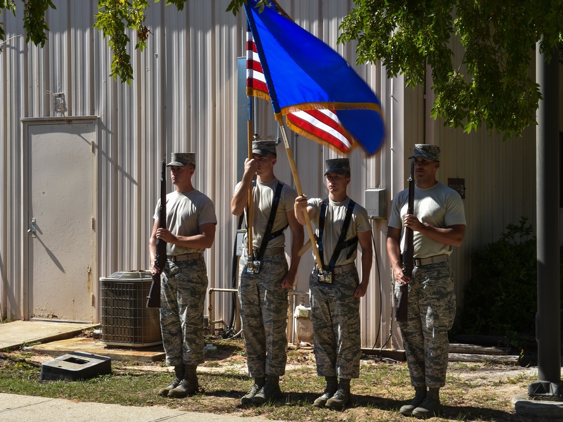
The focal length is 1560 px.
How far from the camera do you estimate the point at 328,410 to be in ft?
42.9

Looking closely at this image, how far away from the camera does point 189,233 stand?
47.3 ft

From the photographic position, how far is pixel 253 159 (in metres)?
13.7

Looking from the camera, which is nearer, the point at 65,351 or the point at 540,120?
the point at 540,120

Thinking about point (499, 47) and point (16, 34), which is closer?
point (499, 47)

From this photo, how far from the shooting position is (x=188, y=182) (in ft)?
48.3

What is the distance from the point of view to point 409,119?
18.0 meters

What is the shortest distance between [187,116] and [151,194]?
122 cm

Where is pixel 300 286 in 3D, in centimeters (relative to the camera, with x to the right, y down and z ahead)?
(23, 93, 1940)

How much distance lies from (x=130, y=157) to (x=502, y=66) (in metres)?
8.45

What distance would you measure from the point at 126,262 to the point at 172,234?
7243mm

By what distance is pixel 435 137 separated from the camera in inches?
719

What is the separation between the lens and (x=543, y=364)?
1352 cm

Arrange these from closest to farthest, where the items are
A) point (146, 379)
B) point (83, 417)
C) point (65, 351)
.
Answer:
point (83, 417)
point (146, 379)
point (65, 351)

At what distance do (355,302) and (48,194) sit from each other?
9.92 m

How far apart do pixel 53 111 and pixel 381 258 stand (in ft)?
21.0

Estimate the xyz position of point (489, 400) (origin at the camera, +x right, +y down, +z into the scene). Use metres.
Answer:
(1.86, 1.69, 13.90)

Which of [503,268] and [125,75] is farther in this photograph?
[503,268]

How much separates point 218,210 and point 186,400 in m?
6.60

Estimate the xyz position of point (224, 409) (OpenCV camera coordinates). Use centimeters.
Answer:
(-48, 170, 1333)

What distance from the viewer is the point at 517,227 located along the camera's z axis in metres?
21.0

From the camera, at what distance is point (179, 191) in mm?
14759

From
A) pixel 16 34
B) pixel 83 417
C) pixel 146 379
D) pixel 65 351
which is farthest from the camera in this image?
pixel 16 34
